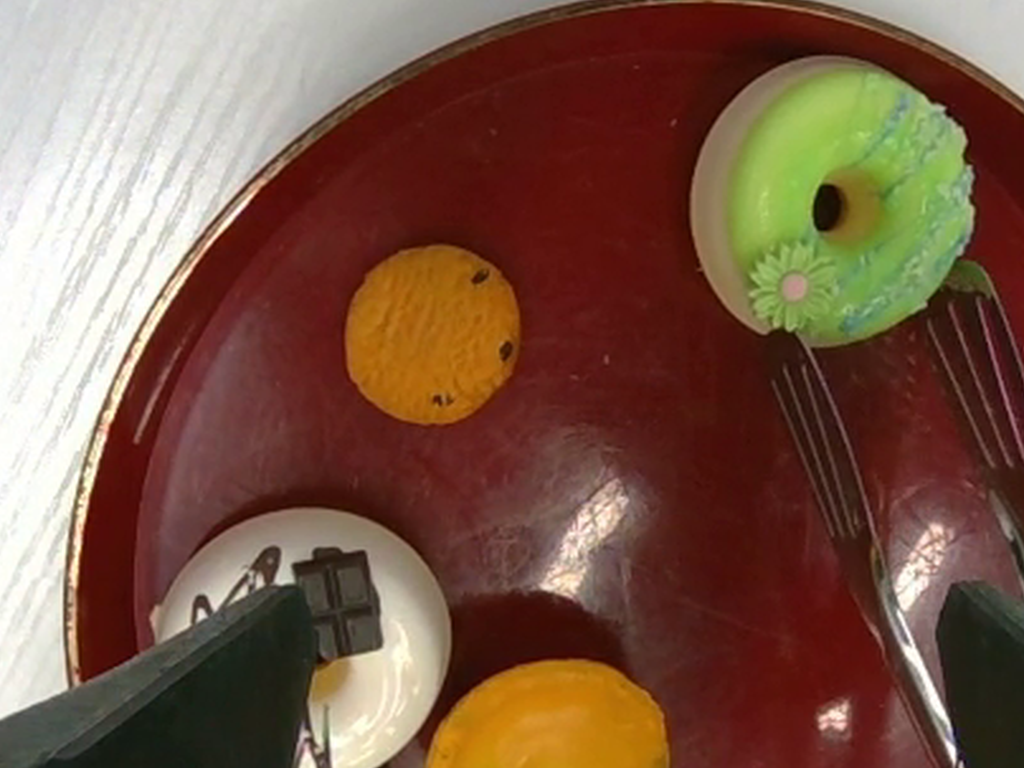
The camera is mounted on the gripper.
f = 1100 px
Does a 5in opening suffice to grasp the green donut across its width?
yep

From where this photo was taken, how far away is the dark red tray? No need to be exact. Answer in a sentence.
That's 11in.

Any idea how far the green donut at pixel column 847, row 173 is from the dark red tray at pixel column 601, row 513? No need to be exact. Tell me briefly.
Roughly 4in in a straight line.

